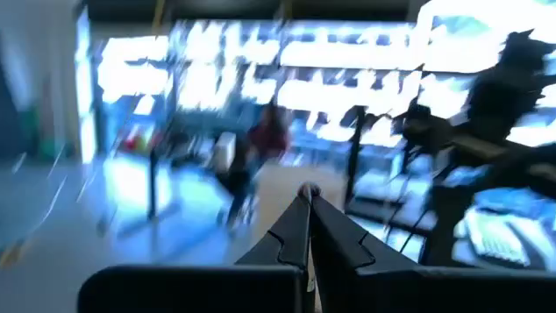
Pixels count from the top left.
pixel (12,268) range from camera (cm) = 205.8
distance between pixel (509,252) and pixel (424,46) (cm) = 256.2
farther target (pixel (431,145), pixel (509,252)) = pixel (509,252)
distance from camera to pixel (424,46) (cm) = 291.0
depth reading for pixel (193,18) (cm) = 353.3
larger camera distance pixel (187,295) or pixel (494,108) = pixel (494,108)
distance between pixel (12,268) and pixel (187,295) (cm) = 290.1
